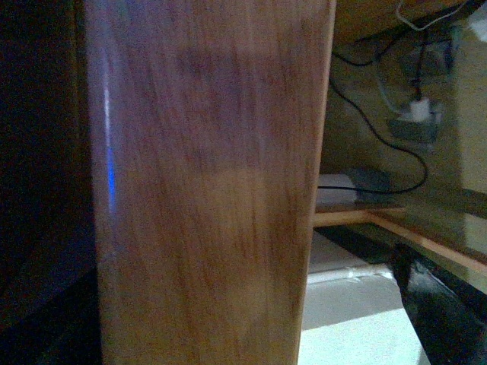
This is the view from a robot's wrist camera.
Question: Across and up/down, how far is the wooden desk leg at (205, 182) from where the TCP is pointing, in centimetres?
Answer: 1.7 cm left / 3.8 cm up.

